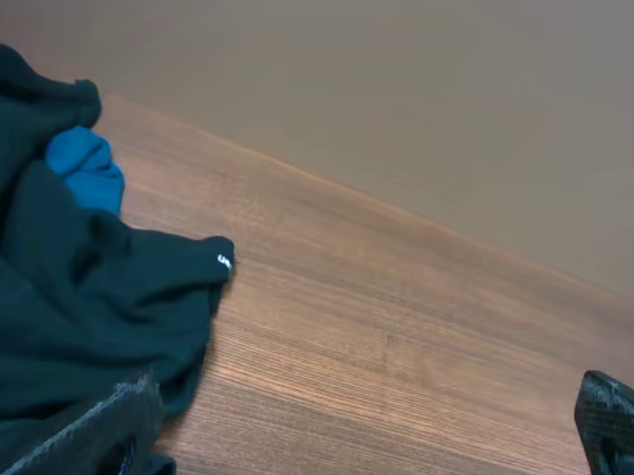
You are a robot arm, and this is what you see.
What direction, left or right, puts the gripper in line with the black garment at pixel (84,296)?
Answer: left
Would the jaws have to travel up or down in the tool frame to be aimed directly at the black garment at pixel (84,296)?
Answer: down
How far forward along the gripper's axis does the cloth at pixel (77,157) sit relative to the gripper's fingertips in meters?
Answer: about 0.311 m
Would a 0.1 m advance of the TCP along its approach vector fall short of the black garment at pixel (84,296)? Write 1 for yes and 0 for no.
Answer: 1
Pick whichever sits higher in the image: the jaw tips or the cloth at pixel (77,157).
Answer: the cloth at pixel (77,157)
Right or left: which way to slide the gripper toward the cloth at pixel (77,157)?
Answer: left
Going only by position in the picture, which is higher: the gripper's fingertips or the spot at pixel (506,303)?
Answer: the spot at pixel (506,303)
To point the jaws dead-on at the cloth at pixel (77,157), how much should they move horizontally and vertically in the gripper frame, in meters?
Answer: 0.269 m left, then 0.032 m down
